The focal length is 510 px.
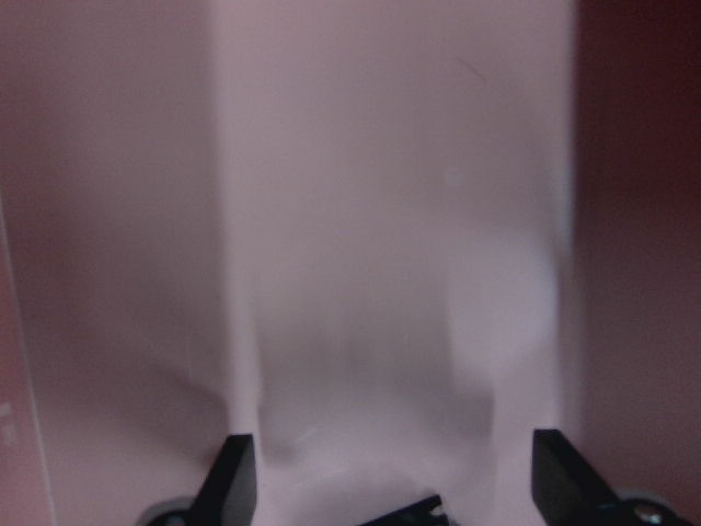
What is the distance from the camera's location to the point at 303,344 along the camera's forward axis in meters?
0.147

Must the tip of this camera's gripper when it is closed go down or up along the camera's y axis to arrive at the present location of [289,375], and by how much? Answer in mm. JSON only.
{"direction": "up", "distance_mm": 25}

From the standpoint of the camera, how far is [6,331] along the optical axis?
5.38 inches

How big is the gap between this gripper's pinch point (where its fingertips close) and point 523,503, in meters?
0.046

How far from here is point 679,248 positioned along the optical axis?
0.490 ft

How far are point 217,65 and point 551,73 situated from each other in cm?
8.9

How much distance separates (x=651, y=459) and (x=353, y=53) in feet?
0.508

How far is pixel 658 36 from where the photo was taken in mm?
137

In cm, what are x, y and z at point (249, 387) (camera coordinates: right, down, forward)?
(-3.0, 3.6, 14.9)

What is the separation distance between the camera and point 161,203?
0.137m

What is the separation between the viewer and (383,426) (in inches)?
6.06

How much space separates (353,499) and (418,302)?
0.215 feet

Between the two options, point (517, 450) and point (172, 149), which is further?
point (517, 450)

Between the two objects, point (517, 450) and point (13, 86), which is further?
point (517, 450)

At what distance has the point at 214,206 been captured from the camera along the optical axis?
0.138 metres

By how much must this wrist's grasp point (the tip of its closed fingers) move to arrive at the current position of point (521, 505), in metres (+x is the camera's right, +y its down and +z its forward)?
(0.042, 0.019, 0.002)

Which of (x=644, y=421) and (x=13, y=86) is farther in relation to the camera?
(x=644, y=421)

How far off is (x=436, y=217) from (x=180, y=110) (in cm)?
7.4

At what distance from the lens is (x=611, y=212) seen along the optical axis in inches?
5.74

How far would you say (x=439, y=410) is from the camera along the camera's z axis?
0.505ft

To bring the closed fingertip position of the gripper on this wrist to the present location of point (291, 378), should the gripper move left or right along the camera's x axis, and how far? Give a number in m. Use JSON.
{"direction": "left", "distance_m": 0.030}

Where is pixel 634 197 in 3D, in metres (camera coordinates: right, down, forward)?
(0.081, -0.019, 0.145)

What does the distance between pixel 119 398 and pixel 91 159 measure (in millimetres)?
67

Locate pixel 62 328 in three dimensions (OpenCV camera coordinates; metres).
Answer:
(-0.080, 0.018, 0.141)

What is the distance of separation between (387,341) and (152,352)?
6.7cm
